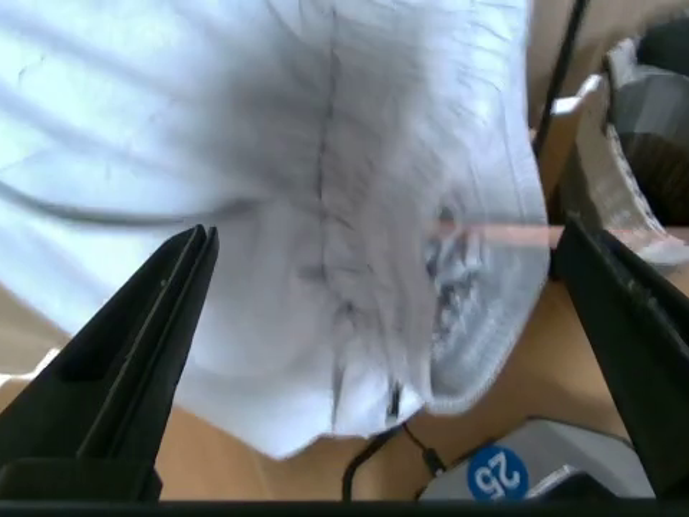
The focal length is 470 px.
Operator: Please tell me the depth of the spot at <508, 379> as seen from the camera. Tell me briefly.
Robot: Maybe 1.039m.
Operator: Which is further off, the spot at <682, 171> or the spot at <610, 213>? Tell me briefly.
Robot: Farther: the spot at <682, 171>
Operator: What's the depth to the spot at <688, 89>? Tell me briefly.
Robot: 1.011m.
